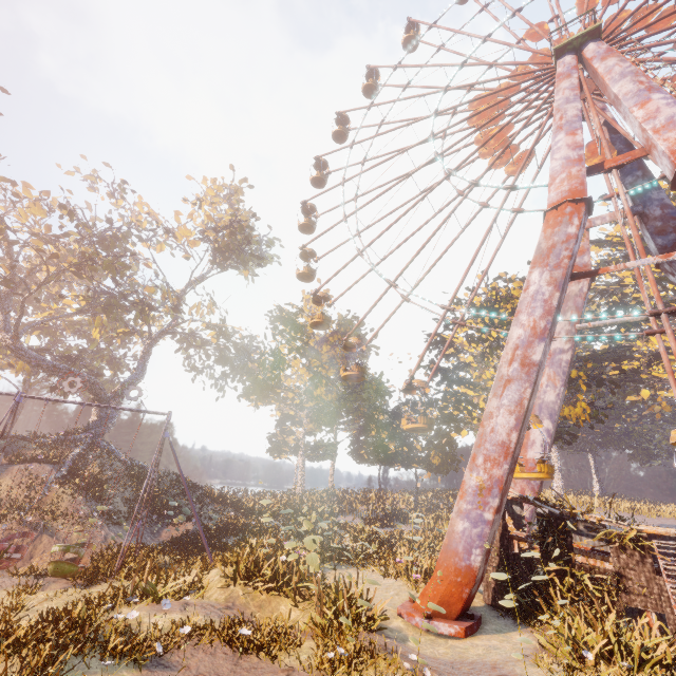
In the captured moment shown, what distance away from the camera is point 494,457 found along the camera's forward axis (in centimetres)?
1143

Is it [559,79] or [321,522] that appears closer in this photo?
[321,522]

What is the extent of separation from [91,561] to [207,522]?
12137 millimetres

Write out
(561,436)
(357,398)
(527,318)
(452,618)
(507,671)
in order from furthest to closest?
(357,398) > (561,436) > (527,318) > (452,618) > (507,671)

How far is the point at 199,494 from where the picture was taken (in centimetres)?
2708

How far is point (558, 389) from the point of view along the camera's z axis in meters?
17.5

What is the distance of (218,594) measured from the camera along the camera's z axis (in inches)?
420

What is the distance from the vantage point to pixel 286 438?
48938mm

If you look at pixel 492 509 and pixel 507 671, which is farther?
pixel 492 509

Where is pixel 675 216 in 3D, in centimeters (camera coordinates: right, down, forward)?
(1680, -607, 1683)

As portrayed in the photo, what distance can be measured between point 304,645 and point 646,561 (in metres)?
10.5

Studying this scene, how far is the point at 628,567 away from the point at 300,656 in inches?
406

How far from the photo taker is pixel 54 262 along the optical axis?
149 ft

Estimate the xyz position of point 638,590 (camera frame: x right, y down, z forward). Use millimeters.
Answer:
(9009, 7584, 10133)

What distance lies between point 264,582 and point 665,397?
57.2 m

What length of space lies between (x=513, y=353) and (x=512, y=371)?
749 mm

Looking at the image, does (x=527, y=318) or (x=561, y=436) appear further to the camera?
(x=561, y=436)

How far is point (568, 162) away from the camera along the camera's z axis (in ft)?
49.8

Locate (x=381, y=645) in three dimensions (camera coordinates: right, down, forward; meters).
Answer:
(1.00, 7.03, 7.72)

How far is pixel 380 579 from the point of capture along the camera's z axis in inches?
572

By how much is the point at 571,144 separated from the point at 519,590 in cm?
1871

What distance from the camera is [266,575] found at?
11195 mm

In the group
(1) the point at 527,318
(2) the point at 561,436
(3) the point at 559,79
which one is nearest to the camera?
(1) the point at 527,318
